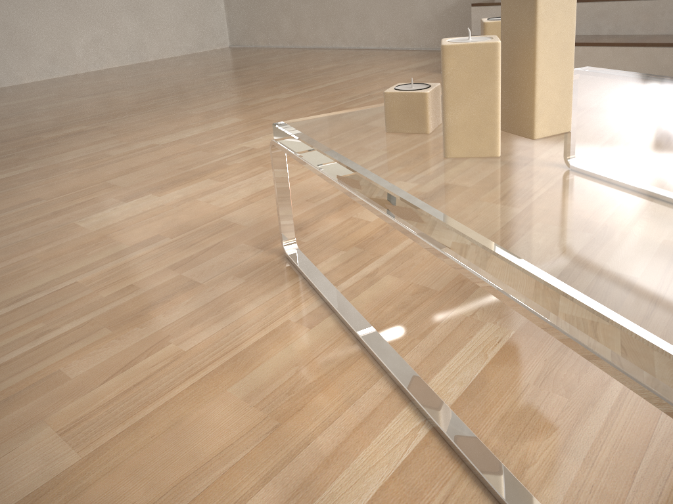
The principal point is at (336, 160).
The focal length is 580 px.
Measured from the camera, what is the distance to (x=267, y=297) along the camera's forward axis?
0.90 meters

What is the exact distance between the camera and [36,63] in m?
3.68

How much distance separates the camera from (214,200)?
1.34 m

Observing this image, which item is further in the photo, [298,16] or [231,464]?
[298,16]

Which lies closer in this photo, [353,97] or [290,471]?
[290,471]

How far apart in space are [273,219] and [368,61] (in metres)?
2.25

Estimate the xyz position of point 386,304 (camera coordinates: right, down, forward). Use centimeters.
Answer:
(7, 22, 86)

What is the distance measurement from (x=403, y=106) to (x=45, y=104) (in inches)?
98.9

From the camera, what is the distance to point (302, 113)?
2153 mm

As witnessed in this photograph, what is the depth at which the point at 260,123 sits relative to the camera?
2.05 metres

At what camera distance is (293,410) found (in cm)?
66

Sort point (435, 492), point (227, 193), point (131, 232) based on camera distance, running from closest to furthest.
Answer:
point (435, 492) → point (131, 232) → point (227, 193)

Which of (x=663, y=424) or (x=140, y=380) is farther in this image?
(x=140, y=380)

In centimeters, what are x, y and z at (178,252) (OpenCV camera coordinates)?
(-30, 17, 109)

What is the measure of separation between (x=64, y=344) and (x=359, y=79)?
211 centimetres

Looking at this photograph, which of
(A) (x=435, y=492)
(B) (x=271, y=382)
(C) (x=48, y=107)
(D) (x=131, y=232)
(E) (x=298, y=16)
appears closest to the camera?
(A) (x=435, y=492)

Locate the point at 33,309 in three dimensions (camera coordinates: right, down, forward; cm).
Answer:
(-49, 24, 93)

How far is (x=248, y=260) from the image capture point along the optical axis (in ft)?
3.39

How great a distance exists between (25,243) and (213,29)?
372 cm

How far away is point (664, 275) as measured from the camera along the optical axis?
40 centimetres

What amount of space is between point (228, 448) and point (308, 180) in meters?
0.85

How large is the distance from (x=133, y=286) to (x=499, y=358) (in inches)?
23.8

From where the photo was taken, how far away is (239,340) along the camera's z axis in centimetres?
80
